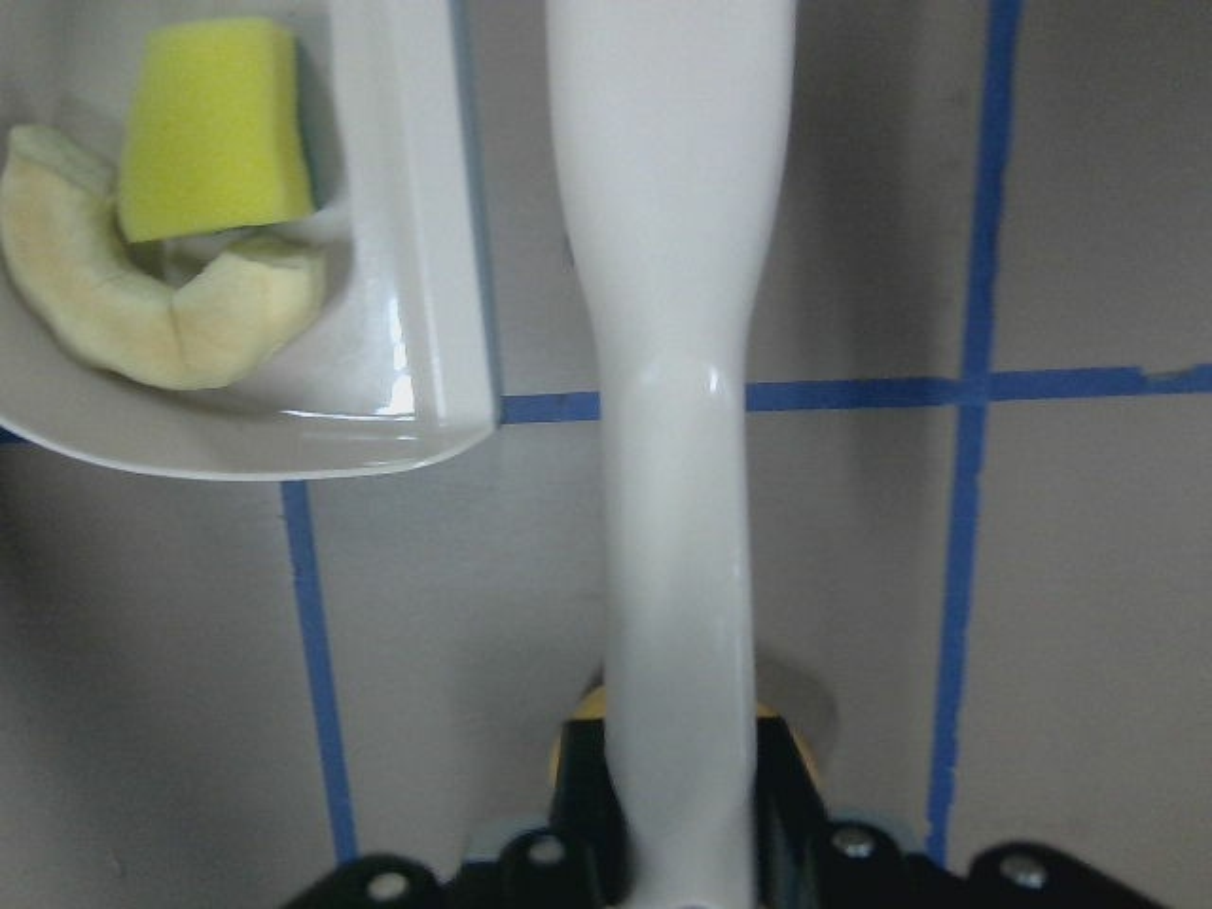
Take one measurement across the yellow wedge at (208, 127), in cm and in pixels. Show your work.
Actual span: about 5.1 cm
Edges: (126, 137), (298, 118)
Apparent span = sqrt((298 - 126)^2 + (137 - 118)^2) = 173 px
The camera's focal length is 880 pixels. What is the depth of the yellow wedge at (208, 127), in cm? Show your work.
Depth = focal length * actual span / apparent span = 880 * 5.1 / 173 = 25.9 cm
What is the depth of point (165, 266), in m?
0.289
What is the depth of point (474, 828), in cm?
35.8
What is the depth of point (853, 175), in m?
0.280
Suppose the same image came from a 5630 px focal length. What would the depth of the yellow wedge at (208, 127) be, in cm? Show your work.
Depth = focal length * actual span / apparent span = 5630 * 5.1 / 173 = 166.0 cm
